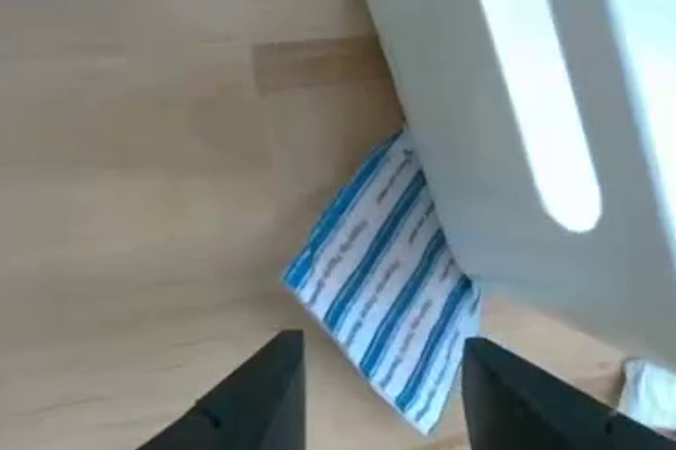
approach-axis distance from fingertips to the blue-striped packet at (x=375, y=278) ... 0.053m.
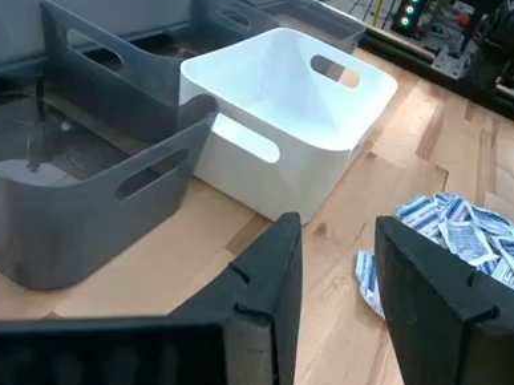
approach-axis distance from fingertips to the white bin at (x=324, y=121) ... 0.364m.
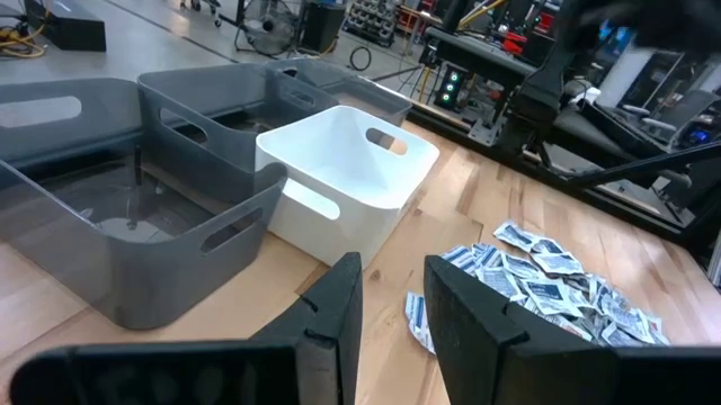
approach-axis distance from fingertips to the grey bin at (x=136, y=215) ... 0.221m.
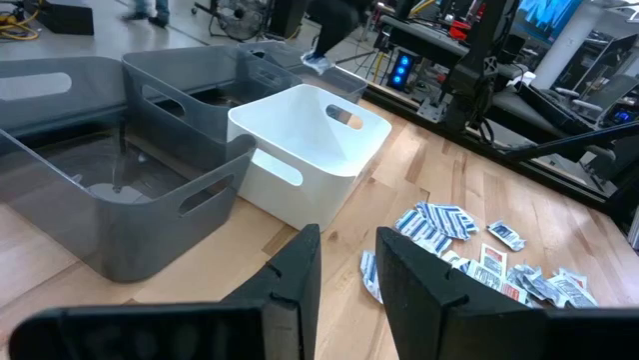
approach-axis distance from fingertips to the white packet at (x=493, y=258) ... 0.249m.
